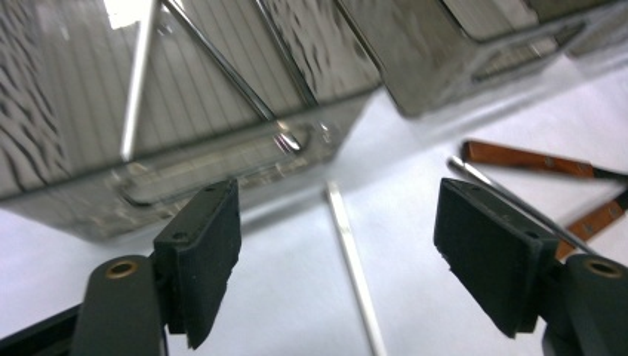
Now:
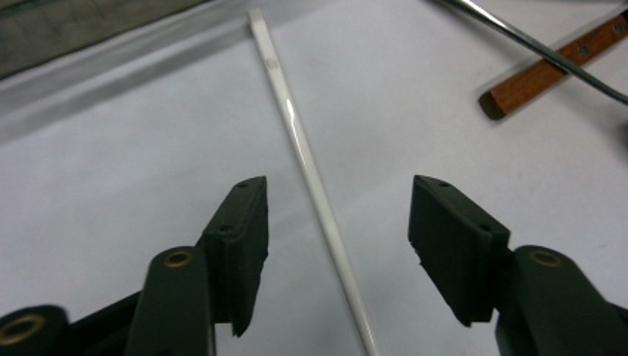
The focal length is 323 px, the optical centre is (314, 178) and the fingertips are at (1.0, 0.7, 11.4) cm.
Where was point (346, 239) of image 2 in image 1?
out of view
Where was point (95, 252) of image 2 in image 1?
out of view
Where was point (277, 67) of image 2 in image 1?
[349, 231]
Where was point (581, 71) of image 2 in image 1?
[586, 246]
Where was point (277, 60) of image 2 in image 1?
[347, 223]
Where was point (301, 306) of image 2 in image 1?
out of view
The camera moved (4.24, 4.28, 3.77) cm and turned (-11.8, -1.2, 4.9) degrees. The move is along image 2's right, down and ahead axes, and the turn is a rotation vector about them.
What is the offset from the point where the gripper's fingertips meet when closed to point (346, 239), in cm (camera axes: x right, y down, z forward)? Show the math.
Match in image 1: out of view, so can't triangulate
Depth ≈ 14.7 cm
Right of the camera = (x − centre x) × depth / focal length = (346 − 314) × 14.7 / 323 = 1.5 cm
Down from the camera = (y − centre y) × depth / focal length = (239 − 178) × 14.7 / 323 = 2.8 cm
From the fingertips = (right, down, depth) − fingertips = (1.5, 2.8, 14.7) − (1.0, 0.7, 11.4) = (0.5, 2.1, 3.3) cm
Between the fingers? no
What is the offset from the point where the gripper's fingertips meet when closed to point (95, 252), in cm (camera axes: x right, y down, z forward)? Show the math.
Match in image 1: out of view, so can't triangulate
Depth ≈ 13.2 cm
Right of the camera = (x − centre x) × depth / focal length = (95 − 314) × 13.2 / 323 = -8.9 cm
Down from the camera = (y − centre y) × depth / focal length = (252 − 178) × 13.2 / 323 = 3.0 cm
From the fingertips = (right, down, depth) − fingertips = (-8.9, 3.0, 13.2) − (1.0, 0.7, 11.4) = (-9.9, 2.3, 1.8) cm
Between the fingers? no
